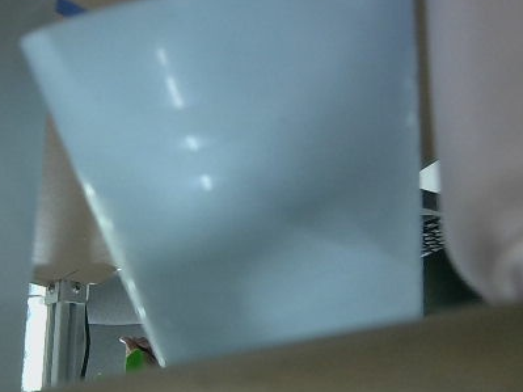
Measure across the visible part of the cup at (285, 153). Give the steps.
Actual span ≈ 6.0 cm
Edge pixels: (86, 191), (417, 129)
Span in pixels = √((417 − 86)² + (191 − 129)²) = 337 px
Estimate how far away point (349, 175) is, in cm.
9.8
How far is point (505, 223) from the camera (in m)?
0.147
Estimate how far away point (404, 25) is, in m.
0.099
